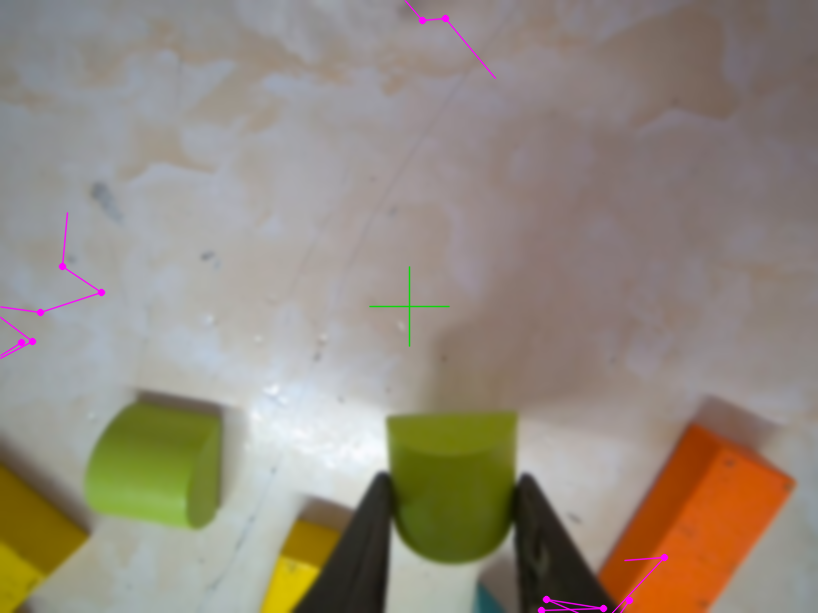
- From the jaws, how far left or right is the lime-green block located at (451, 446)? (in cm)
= right 0.3
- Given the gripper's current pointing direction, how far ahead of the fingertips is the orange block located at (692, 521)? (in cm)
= 0.9
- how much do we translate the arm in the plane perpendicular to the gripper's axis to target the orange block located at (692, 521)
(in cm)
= right 8.3 / down 2.2
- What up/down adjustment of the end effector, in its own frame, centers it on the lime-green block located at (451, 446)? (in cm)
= up 1.9
